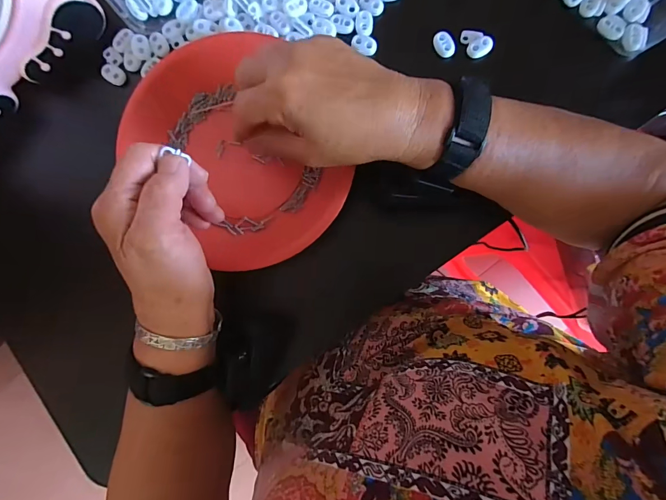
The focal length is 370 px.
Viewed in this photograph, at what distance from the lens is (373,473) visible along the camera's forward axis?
21.9 centimetres

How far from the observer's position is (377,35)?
0.330 m

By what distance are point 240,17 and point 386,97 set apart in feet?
0.630

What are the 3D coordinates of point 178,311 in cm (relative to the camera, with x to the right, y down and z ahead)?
(-9.5, 3.8, 23.1)

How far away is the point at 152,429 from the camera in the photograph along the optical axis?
26.2 centimetres

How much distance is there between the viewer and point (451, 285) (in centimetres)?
42.5

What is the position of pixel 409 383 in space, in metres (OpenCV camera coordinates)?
(0.052, 0.090, 0.248)

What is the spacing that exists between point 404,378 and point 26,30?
40.6cm

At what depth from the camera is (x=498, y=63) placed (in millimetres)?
325

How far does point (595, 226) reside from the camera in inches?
10.10

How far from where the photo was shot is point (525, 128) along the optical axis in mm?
243

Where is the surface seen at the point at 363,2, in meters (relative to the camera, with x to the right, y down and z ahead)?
(0.028, -0.220, 0.329)

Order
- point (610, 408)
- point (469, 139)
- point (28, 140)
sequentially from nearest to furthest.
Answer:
point (610, 408), point (469, 139), point (28, 140)

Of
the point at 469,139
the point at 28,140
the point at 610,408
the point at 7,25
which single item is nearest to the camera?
the point at 610,408

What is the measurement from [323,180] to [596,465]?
25.4 centimetres

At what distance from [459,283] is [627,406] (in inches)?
9.95

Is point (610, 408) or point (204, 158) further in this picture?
point (204, 158)

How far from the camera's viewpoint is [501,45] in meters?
0.325

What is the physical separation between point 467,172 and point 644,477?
18.3 cm

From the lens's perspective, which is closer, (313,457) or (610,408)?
(610,408)

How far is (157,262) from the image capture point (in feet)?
0.688

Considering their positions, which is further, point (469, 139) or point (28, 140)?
point (28, 140)

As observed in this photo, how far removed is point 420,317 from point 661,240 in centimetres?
17.2
